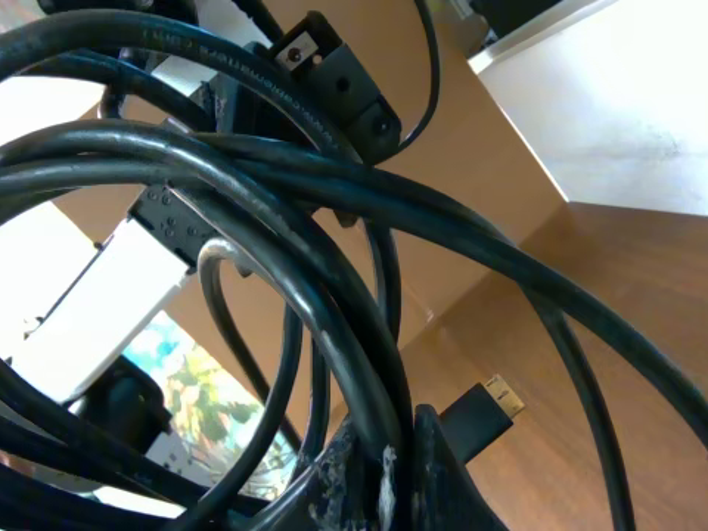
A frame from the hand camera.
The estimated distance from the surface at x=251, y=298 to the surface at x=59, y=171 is 0.94 m.
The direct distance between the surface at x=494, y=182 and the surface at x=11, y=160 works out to 1.04 m.
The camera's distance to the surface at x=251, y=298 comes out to 1.02 m.
